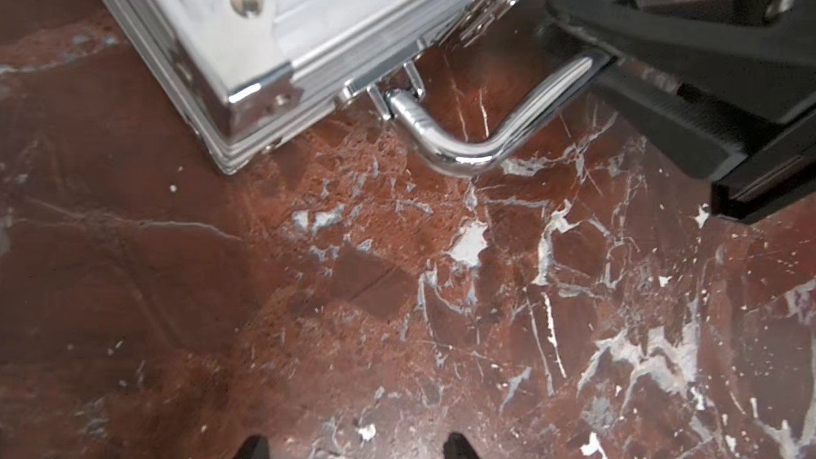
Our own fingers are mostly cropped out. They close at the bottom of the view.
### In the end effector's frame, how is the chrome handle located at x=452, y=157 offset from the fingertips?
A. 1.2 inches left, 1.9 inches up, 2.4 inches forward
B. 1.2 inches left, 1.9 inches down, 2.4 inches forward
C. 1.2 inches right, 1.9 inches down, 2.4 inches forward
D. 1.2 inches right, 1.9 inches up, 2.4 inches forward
D

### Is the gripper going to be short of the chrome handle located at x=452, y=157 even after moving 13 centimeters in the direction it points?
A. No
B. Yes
A

